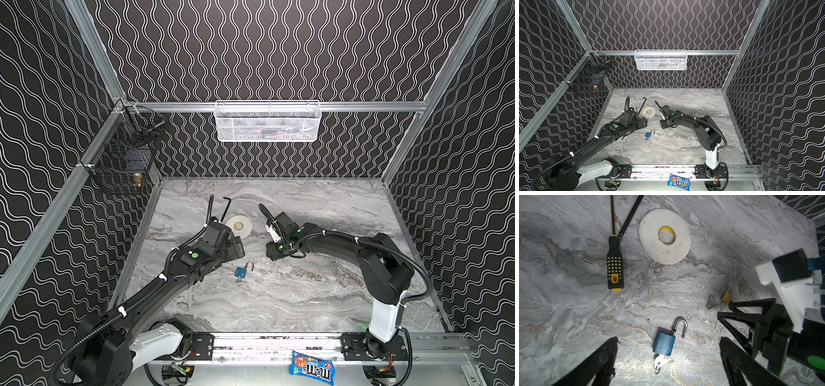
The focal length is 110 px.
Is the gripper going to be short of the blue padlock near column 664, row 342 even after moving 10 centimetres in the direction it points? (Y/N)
N
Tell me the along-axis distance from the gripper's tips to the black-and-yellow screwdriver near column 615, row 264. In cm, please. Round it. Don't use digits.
twelve centimetres
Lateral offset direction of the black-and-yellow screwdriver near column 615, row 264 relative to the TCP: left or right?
left
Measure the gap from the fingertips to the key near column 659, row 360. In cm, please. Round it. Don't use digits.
fourteen centimetres
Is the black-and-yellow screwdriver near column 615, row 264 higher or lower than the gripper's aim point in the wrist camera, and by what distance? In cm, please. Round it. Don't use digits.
up: four centimetres
